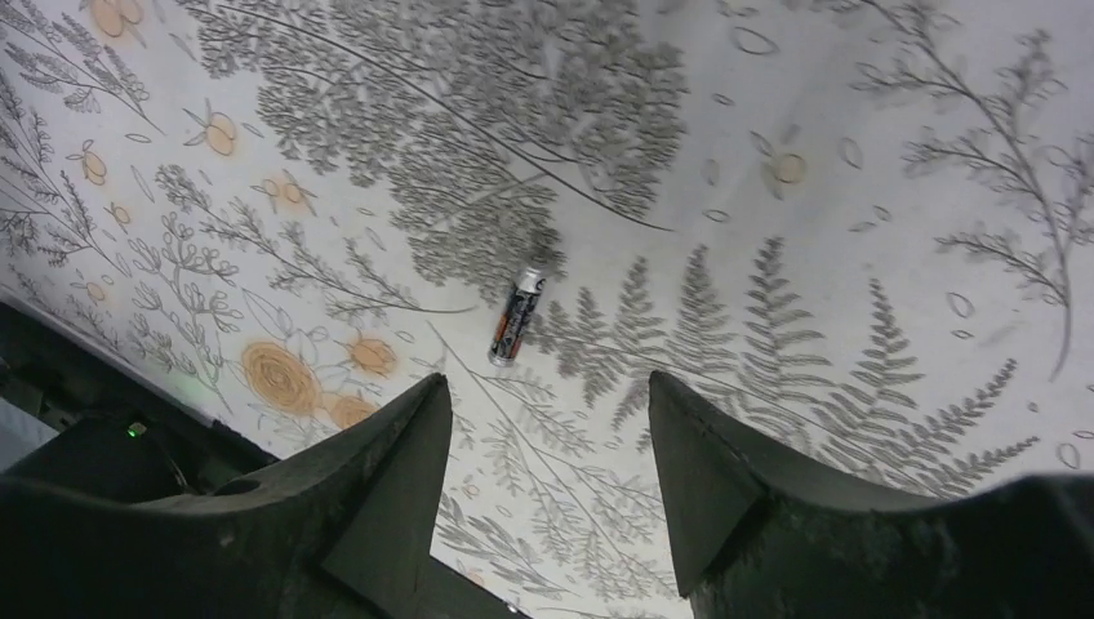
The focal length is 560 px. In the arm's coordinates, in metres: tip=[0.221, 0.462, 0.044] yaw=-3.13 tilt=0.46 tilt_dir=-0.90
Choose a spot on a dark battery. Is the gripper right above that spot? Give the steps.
Dark battery: at (529, 280)
Going straight down, the gripper lands at: (585, 315)
Error right in the image ≈ -0.019 m
Error up in the image ≈ 0.010 m
Image right, in the arm's axes = (cos(yaw), sin(yaw)) = (cos(-3.13), sin(-3.13)) = (-1.000, -0.012)
Image up, in the arm's axes = (-sin(yaw), cos(yaw)) = (0.012, -1.000)
Move = error right * image right + error up * image up = -0.019 * (-1.000, -0.012) + 0.010 * (0.012, -1.000) = (0.019, -0.010) m
Target = tip + move = (0.221, 0.462) + (0.019, -0.010) = (0.240, 0.452) m
Length of the move = sqrt(0.019^2 + (-0.010)^2) = 0.021 m
Lined up (within 0.02 m)? 0.021 >= 0.02, so no
